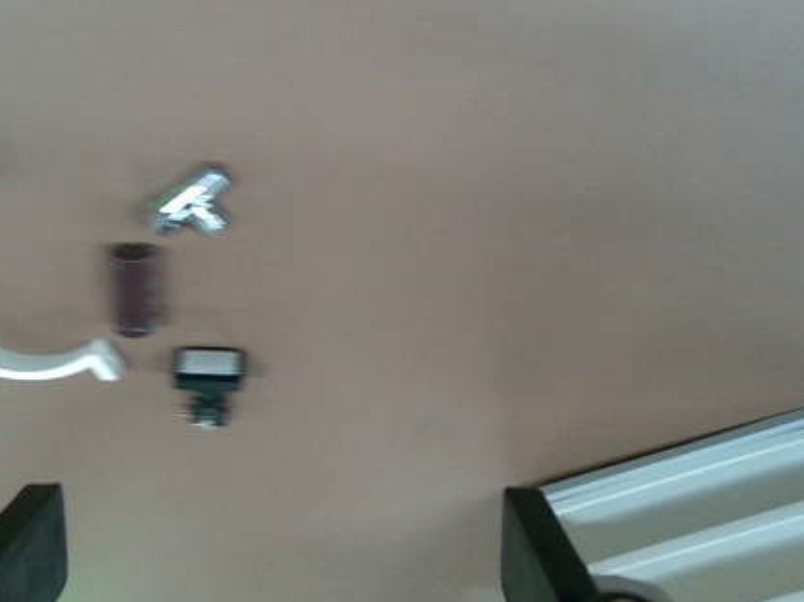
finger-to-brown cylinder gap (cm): 36
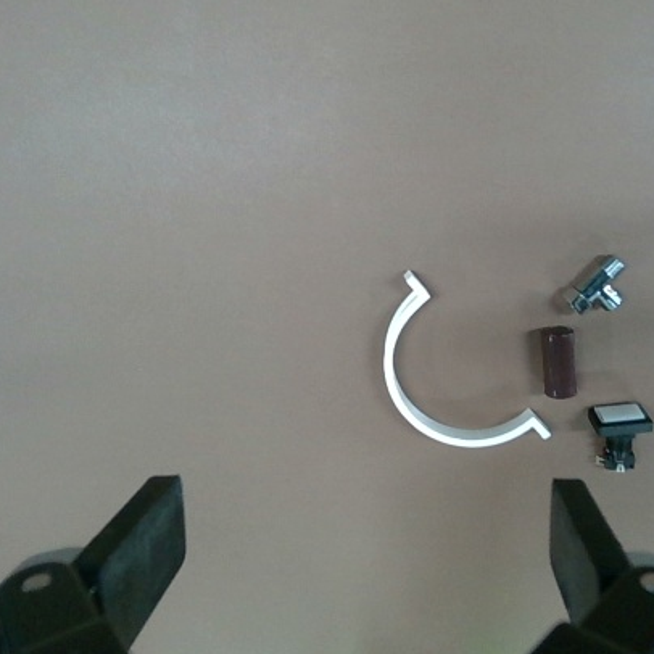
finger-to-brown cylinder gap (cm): 42
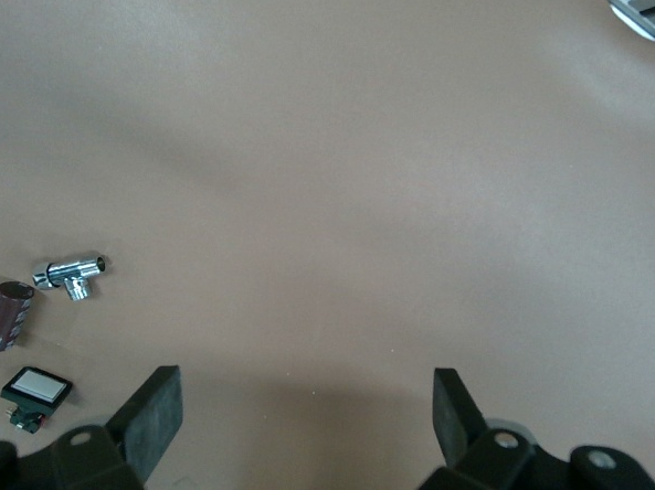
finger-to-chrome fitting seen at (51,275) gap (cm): 34
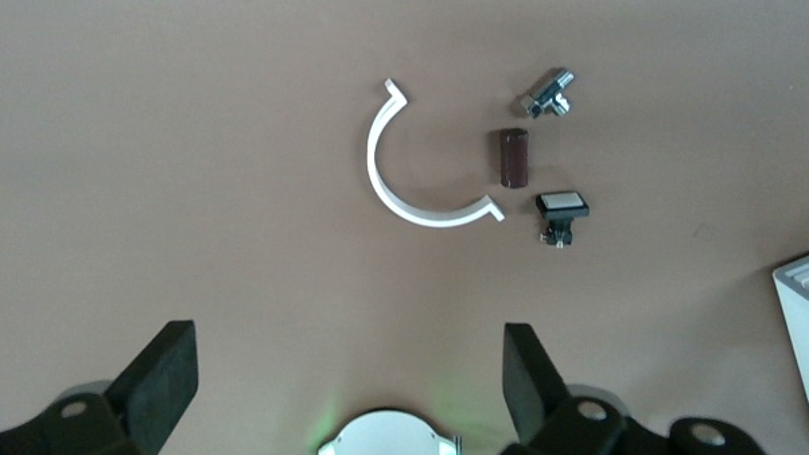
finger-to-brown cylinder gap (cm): 42
